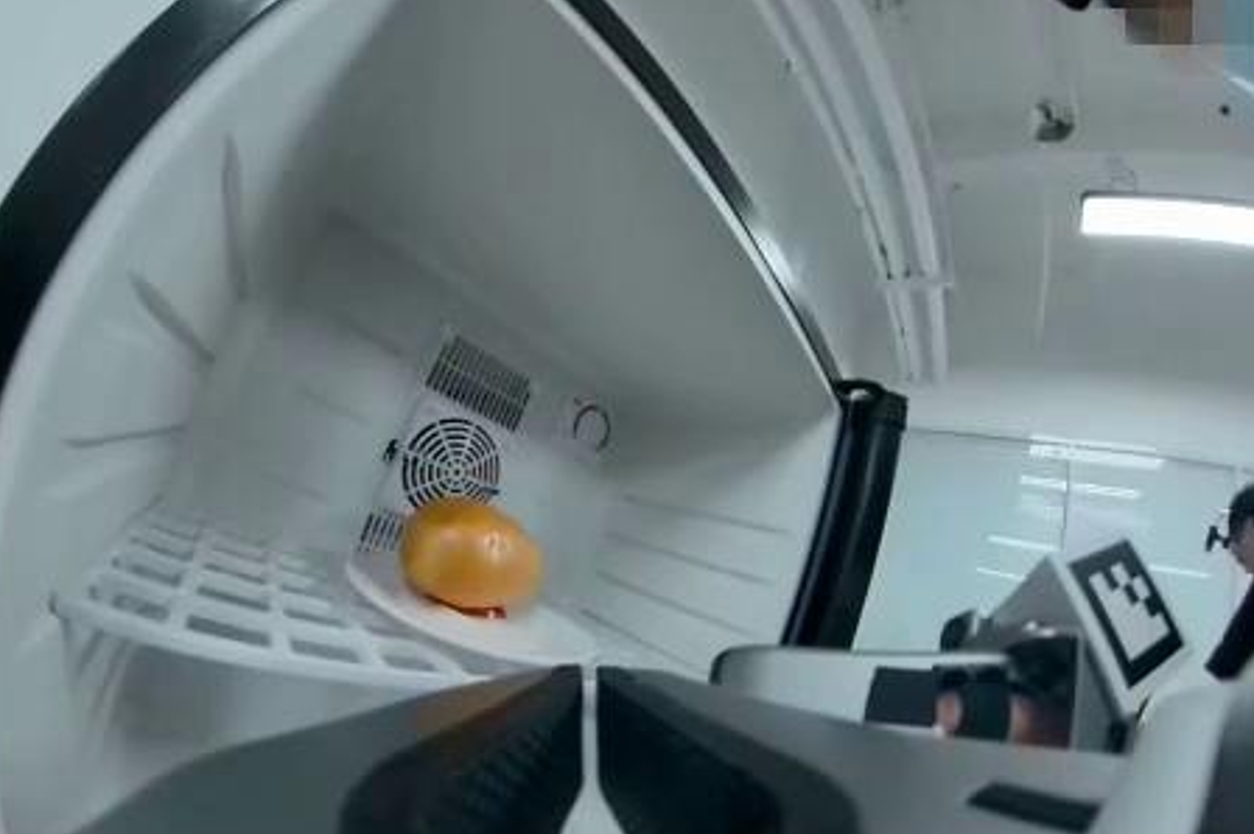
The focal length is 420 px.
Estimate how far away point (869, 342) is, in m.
2.650
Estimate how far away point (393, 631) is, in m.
0.171
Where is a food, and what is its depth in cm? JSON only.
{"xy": [468, 558], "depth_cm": 21.3}
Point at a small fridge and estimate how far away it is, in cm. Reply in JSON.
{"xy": [387, 230], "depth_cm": 25.4}
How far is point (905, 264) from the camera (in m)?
1.713
